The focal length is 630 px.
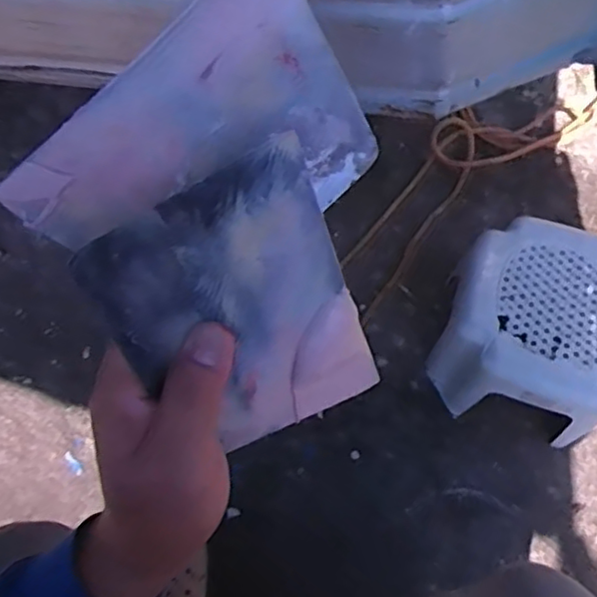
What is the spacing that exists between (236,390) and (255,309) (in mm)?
43

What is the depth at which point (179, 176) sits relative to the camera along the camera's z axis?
259 millimetres

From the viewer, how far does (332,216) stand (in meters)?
1.145

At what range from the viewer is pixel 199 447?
0.869 ft

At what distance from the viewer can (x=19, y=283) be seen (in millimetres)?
1078

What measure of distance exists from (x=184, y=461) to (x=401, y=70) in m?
0.217

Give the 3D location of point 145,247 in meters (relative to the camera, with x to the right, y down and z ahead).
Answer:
(-0.057, -0.019, 0.237)

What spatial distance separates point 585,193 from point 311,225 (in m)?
1.083

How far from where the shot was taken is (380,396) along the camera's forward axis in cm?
103.3

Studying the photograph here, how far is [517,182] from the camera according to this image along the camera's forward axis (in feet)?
3.890

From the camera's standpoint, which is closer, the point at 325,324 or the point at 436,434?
the point at 325,324

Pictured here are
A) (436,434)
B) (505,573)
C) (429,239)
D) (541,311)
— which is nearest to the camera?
(505,573)

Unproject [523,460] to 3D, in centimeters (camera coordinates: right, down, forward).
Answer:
(34.1, 24.6, 96.1)

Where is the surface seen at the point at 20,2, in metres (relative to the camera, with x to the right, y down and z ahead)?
(-0.147, -0.157, 0.336)

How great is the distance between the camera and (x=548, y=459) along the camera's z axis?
96.0 cm

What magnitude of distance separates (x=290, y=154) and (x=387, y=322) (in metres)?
0.819

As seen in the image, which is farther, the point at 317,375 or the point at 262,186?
the point at 317,375

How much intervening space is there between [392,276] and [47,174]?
871mm

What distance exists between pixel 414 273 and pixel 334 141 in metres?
0.824

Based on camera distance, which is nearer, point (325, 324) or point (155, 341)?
point (155, 341)

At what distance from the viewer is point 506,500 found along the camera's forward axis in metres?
0.935

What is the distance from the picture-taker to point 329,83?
0.268 meters

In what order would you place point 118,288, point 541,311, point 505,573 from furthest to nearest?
point 541,311 → point 505,573 → point 118,288
